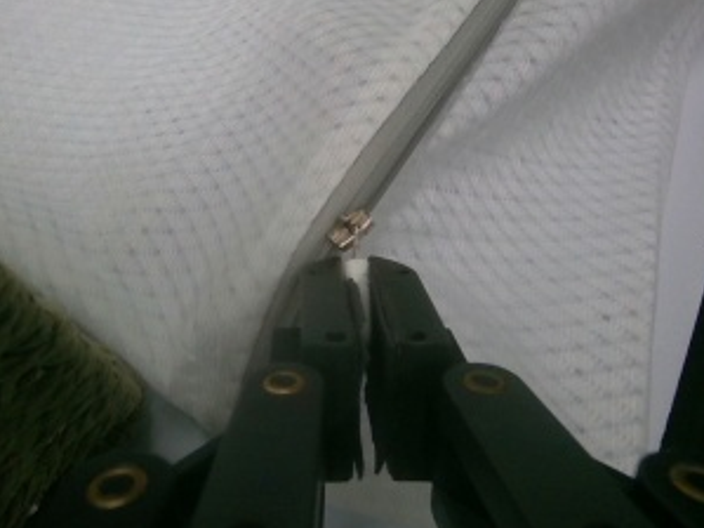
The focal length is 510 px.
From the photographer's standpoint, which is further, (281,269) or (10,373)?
(281,269)

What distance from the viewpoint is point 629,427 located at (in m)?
0.12

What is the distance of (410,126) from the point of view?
131 mm

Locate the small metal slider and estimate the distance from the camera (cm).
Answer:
(347, 232), 11.4 cm

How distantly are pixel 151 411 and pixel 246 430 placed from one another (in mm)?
58

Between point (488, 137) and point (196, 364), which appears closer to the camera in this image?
point (196, 364)

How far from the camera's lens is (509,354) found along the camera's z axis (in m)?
0.13

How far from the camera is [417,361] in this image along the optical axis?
0.256 feet

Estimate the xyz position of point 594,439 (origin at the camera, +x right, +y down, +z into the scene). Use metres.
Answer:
(0.054, 0.039, 0.119)

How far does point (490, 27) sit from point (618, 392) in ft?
0.34

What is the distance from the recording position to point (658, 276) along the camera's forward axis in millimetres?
159

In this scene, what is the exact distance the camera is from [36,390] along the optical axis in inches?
2.90

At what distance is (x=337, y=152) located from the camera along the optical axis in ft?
0.37

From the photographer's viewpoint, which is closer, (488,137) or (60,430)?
(60,430)

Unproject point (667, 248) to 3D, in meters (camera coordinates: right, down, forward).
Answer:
(0.099, -0.005, 0.171)

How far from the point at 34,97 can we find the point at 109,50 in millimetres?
33

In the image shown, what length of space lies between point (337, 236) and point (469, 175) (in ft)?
0.19

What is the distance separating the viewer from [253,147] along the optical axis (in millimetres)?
130
